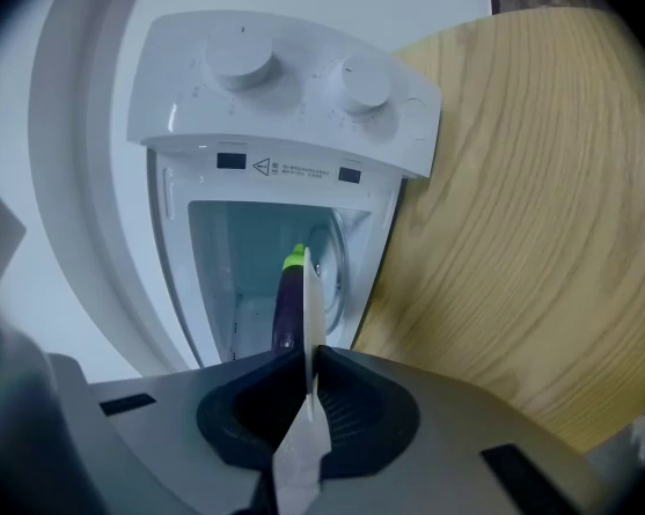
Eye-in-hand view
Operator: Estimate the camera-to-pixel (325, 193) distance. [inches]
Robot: 6.2
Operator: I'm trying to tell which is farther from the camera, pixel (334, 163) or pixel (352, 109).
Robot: pixel (334, 163)
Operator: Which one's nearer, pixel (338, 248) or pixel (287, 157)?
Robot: pixel (287, 157)
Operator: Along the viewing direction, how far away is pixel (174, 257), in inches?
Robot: 5.1
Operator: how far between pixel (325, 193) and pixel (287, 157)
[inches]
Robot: 1.8
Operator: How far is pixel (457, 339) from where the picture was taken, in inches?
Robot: 5.4
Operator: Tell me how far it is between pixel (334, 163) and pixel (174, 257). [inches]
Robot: 6.6
